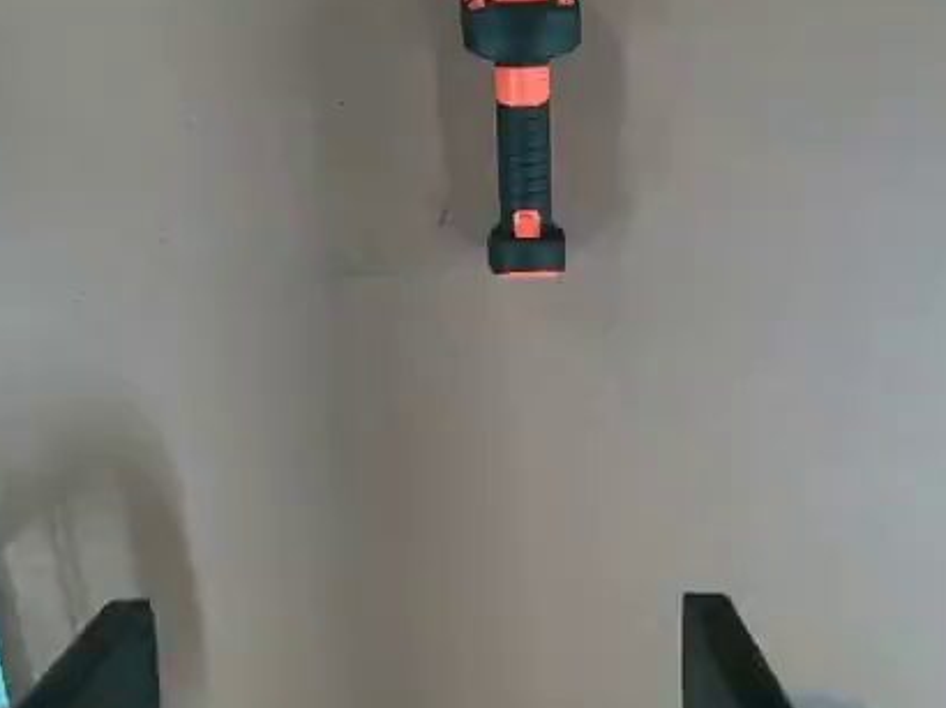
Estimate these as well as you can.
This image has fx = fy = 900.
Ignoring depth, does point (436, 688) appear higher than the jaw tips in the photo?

no

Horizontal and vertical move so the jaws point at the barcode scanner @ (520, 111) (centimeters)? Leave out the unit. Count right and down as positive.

[3, -11]

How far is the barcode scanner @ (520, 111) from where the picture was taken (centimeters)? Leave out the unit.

52

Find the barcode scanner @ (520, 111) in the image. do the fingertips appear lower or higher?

lower

